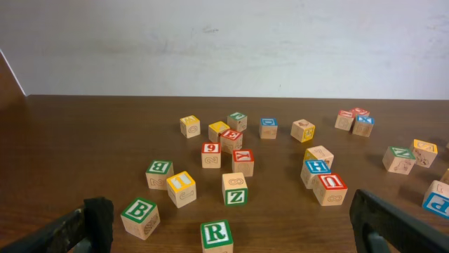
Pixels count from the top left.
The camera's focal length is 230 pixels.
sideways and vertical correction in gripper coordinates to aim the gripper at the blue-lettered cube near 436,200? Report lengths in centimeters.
right: 27.6 / down: 14.3
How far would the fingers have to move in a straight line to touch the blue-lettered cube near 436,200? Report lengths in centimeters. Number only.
34.6
